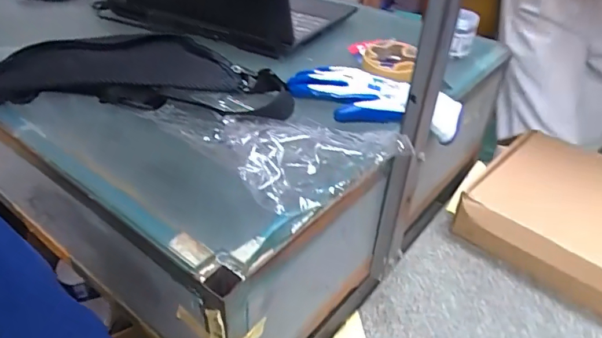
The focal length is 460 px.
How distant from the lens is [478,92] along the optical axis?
64.4cm

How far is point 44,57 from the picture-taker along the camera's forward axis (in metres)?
0.550

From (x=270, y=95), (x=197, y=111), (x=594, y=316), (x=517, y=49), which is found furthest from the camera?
(x=517, y=49)

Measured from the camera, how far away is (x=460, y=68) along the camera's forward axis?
2.159ft

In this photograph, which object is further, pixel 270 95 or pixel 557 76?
pixel 557 76

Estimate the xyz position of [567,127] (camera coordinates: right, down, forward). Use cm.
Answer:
(59.9, -9.3, 104.3)

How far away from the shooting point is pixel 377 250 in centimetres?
56.5

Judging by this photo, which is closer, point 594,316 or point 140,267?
point 140,267

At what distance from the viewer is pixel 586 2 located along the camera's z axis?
0.811 metres

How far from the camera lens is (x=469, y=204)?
0.671 metres

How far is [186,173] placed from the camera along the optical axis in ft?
1.581

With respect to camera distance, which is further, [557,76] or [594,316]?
[557,76]

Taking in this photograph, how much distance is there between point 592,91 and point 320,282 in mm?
793

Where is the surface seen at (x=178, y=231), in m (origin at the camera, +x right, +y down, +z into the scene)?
(-0.100, 0.051, 0.380)

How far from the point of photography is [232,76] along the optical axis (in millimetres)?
549

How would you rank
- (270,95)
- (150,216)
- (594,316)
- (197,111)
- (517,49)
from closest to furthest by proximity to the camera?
(150,216) < (197,111) < (270,95) < (594,316) < (517,49)

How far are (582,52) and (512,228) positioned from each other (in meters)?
0.447

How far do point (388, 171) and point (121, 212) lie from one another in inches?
10.59

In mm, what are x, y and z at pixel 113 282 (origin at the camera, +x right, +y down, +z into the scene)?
(-197, 119, 488)

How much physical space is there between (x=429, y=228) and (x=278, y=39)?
1.214ft

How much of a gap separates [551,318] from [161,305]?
0.491 m

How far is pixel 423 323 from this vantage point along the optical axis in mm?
593

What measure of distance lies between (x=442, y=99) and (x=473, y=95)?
0.376ft
